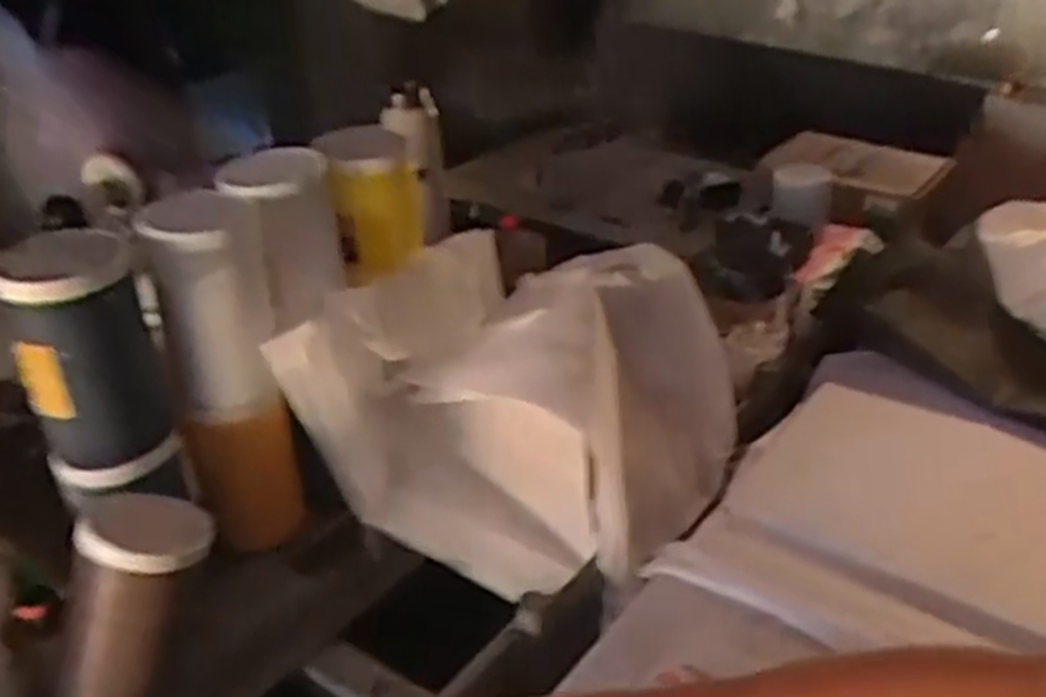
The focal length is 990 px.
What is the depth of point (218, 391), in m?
0.814
